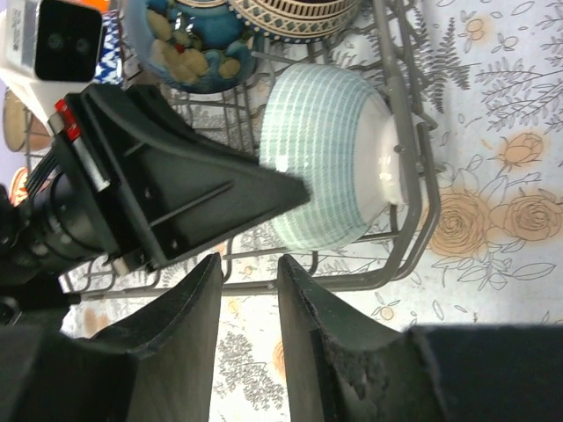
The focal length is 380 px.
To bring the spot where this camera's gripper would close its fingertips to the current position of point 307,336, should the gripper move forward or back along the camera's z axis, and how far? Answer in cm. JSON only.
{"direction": "back", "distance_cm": 7.6}

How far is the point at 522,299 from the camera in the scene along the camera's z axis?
22.9cm

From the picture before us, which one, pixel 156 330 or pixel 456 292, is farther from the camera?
pixel 456 292

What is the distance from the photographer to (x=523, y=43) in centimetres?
23.2

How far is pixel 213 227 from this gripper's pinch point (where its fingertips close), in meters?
0.049

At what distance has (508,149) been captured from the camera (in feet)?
0.770

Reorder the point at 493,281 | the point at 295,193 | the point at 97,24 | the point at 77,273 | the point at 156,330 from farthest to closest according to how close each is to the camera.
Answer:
the point at 77,273 → the point at 493,281 → the point at 97,24 → the point at 295,193 → the point at 156,330

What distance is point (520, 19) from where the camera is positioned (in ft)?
0.766

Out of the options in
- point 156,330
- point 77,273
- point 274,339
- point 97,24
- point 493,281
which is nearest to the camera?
point 156,330

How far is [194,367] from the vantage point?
0.082 m

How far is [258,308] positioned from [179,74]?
0.690ft

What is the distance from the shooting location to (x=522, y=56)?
0.232 meters

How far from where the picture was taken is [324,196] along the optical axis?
0.609ft

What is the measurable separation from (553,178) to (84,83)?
0.275 meters

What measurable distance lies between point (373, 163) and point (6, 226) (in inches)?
8.04

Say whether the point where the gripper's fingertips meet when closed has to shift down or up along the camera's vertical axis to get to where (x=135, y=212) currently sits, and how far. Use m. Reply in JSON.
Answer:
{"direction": "up", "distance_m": 0.019}

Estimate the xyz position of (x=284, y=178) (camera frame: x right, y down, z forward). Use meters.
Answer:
(0.001, -0.015, 0.179)

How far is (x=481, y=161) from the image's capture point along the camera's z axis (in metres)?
0.243

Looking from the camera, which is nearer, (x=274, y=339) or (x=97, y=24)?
(x=97, y=24)

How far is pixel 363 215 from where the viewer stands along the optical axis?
0.196 metres

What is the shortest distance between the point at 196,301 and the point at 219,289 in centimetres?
3.9

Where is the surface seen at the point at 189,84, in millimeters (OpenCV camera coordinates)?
(-74, -101, 299)

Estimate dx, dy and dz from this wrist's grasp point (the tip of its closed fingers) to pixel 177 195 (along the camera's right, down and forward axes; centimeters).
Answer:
(-4.1, -2.8, 4.3)

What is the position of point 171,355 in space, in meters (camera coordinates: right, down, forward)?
(-0.018, 0.024, 0.061)

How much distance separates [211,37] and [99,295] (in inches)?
15.68

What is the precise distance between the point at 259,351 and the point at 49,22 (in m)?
0.291
